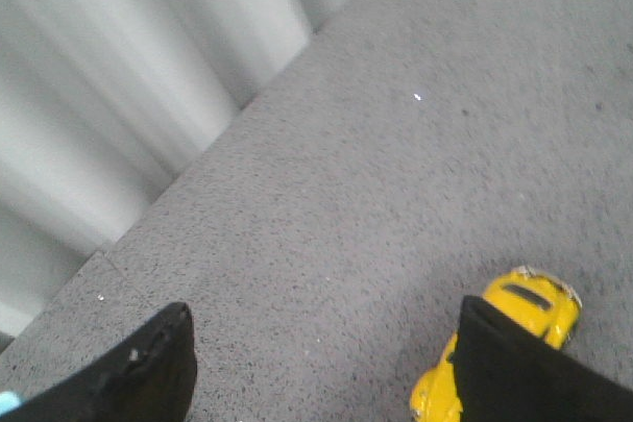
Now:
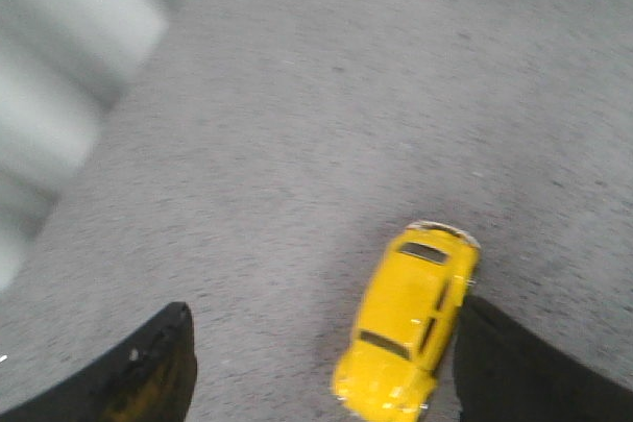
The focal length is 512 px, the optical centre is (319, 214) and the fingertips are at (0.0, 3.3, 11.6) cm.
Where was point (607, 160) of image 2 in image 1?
out of view
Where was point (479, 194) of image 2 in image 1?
[590, 257]
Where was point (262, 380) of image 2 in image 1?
[339, 378]
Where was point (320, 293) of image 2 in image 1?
[410, 312]
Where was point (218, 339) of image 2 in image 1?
[303, 329]
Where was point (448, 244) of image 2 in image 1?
[552, 295]
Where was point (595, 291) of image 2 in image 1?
out of view
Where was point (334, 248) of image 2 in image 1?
[431, 274]
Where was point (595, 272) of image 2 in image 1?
out of view
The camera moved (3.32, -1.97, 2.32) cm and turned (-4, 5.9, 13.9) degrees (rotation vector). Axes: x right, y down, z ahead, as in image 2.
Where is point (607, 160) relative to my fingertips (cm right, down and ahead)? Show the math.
Same point in image 1: out of view, so can't triangulate
Estimated depth ≈ 27.1 cm
Right of the camera ≈ 15.0 cm
Down from the camera ≈ -2.8 cm
Offset = (right, down, depth) - fingertips = (15.0, -2.8, 27.1) - (0.0, 3.3, 11.6) = (15.0, -6.1, 15.5) cm
Between the fingers? no
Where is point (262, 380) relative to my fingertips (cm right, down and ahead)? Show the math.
Same point in image 1: (339, 378)
Lens distortion: small
With the camera's turn undone = (339, 378) rotated by (4, -5.9, -13.9) degrees = (321, 336)
Shift in x = 321 - 262 = 59 px
Pixels from centre = 321 - 319 = 2 px
Depth = (focal length × move right - pixels from centre × move ahead) / shift = (512 × 3.32 - 2 × 2.32) / 59 = (1699.84 - 4.64) / 59 = 1695.2 / 59 = 28.7 cm
Right of the camera = (x - centre x) × depth / focal length = (262 - 319) × 28.7 / 512 = -3.2 cm
Down from the camera = (y - centre y) × depth / focal length = (380 - 214) × 28.7 / 512 = 9.3 cm
Offset = (right, down, depth) - fingertips = (-3.2, 9.3, 28.7) - (0.0, 3.3, 11.6) = (-3.2, 6.0, 17.1) cm
Between the fingers? no
